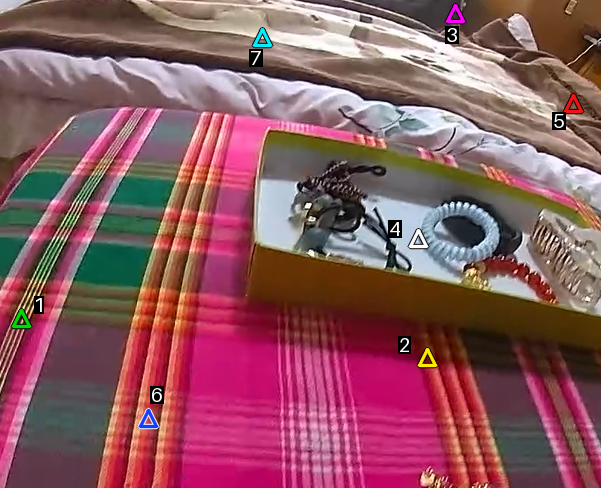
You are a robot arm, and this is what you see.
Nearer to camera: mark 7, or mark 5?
mark 7
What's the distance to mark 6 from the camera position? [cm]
16.9
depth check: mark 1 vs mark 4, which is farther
mark 4
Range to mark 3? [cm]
240.7
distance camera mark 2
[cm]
22.9
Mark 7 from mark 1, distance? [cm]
89.0
